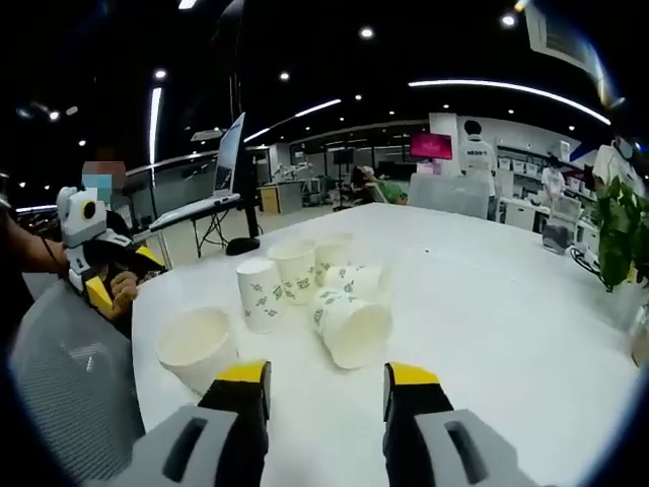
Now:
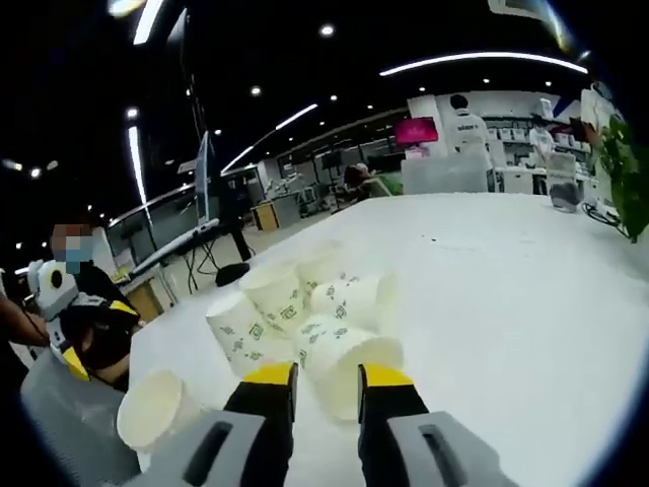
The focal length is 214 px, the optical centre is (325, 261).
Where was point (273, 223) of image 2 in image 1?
[275, 207]
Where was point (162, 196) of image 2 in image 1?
[171, 160]
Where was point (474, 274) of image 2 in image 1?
[456, 283]
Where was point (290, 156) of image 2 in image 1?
[303, 145]
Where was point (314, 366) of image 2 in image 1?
[328, 323]
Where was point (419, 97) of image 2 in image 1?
[440, 114]
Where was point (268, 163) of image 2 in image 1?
[280, 148]
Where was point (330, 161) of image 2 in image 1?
[341, 157]
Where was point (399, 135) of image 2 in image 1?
[414, 146]
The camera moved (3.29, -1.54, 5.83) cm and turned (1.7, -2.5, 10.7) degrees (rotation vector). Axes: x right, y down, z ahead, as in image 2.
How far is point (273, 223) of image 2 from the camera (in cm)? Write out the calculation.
In image 1: (275, 207)
Lens distortion: small
Corrected for the turn = (275, 207) rotated by (-1.7, 2.5, -10.7) degrees = (277, 223)
Parallax in x = 277 − 273 = 4 px, too small to triangulate
Estimated depth ≈ 492.7 cm
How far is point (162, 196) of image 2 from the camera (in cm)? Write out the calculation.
In image 1: (171, 160)
Lens distortion: too large to triangulate
Estimated depth ≈ 443.0 cm
